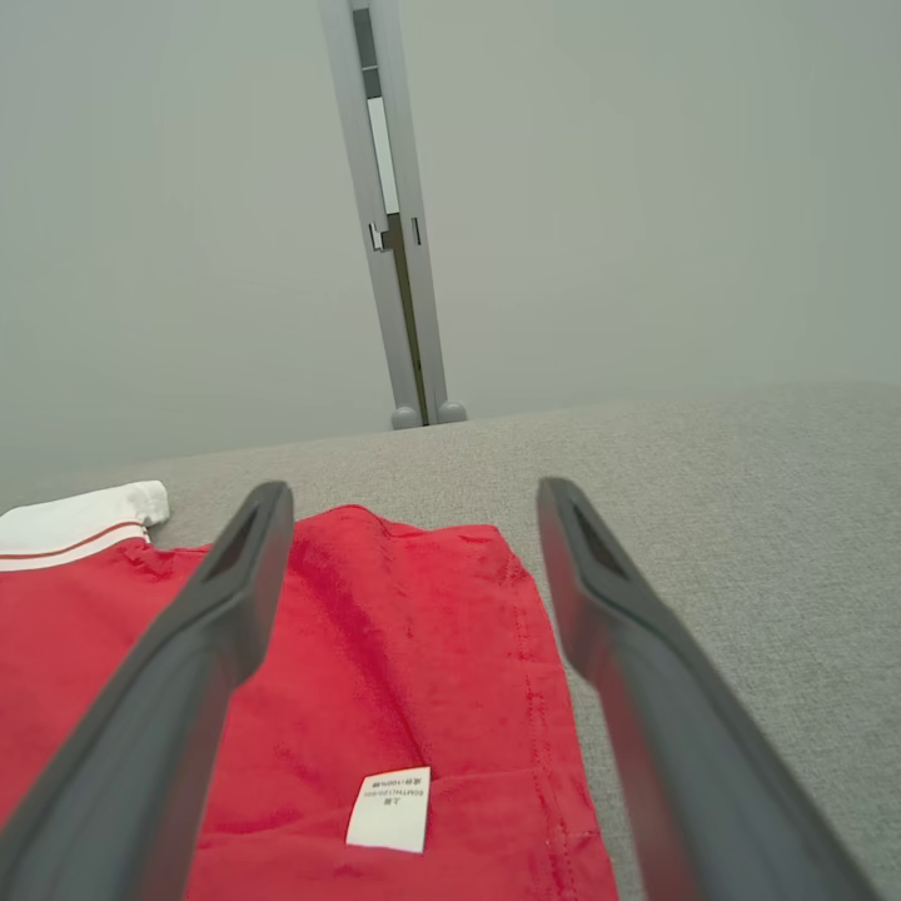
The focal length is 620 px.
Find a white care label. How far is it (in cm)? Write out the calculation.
Pixel: (389, 805)
Endpoints: (356, 804), (427, 810)
Size in the image = √((427 − 356)² + (810 − 804)²) = 71 px
Real size ≈ 2.6 cm
Distance = focal length × real size / size in the image = 620 × 2.6 / 71 = 22.7 cm
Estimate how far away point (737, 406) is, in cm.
48.3
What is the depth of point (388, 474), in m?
0.460
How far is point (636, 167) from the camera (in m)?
0.755
